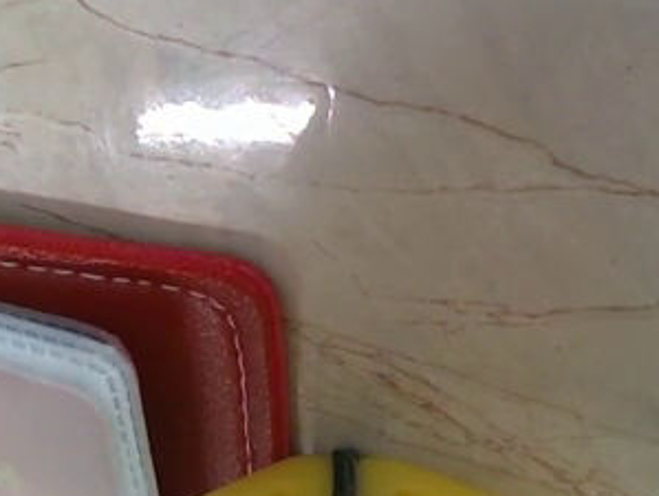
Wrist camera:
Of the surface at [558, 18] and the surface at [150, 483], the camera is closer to the surface at [558, 18].
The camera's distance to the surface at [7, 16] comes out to 73 millimeters.
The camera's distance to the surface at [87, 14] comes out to 71 millimeters.
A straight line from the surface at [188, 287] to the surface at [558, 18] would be 41 millimeters long.
